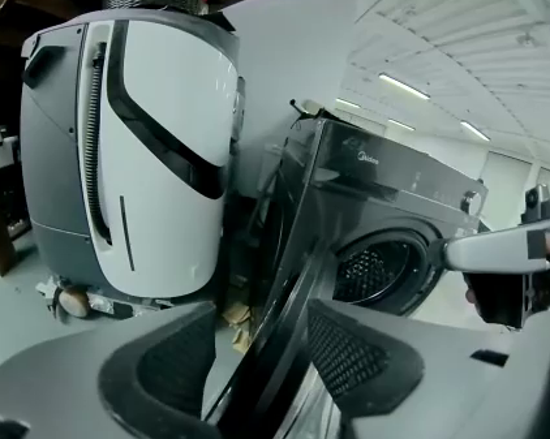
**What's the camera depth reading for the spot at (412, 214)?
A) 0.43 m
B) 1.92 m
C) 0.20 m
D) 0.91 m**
A

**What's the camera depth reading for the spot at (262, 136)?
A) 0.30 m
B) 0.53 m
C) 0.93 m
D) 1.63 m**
D

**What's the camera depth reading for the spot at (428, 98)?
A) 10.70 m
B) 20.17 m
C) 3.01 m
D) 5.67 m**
C

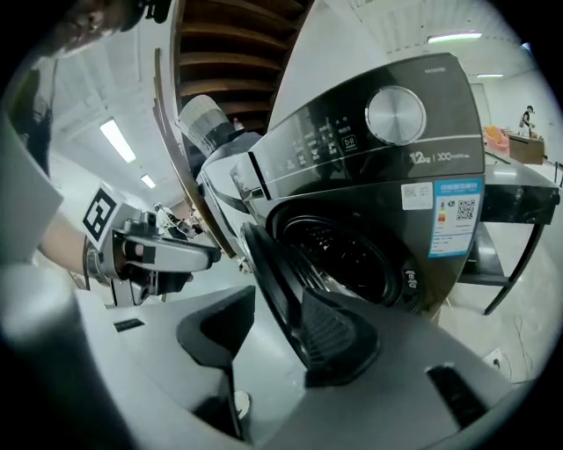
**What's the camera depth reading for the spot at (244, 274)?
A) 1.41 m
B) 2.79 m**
A

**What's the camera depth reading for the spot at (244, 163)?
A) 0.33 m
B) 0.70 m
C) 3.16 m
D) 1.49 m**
A

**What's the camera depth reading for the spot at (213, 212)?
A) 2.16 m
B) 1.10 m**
B

